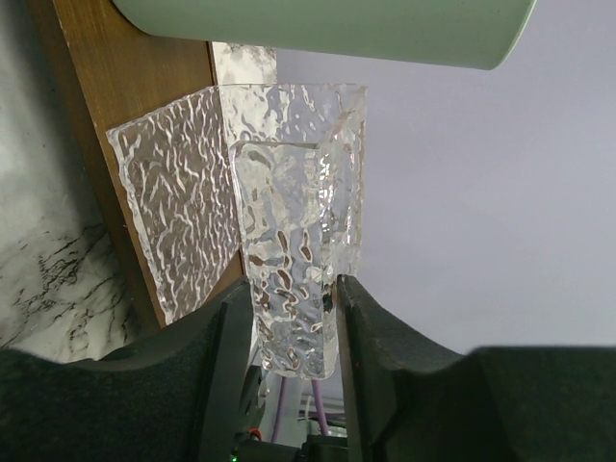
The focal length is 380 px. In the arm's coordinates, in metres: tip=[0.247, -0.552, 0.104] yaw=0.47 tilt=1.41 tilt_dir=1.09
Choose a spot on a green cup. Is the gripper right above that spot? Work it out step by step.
Green cup: at (449, 33)
Spot straight below the gripper: (156, 273)
Gap right in the picture ≈ -0.012 m (measured parallel to the ground, though from here the point appears right of the landing spot)
Gap up in the picture ≈ 0.085 m
Picture right, in the arm's axes = (cos(yaw), sin(yaw)) = (cos(0.47), sin(0.47)) = (0.892, 0.453)
Picture up, in the arm's axes = (-sin(yaw), cos(yaw)) = (-0.453, 0.892)
Move = gap right × picture right + gap up × picture up = -0.012 × (0.892, 0.453) + 0.085 × (-0.453, 0.892) = (-0.049, 0.070) m
Goal = tip + move = (0.247, -0.552) + (-0.049, 0.070) = (0.198, -0.482) m
Distance to move = √((-0.049)² + 0.070²) = 0.085 m
Lined up (within 0.02 m)? 0.085 ≥ 0.02, so no
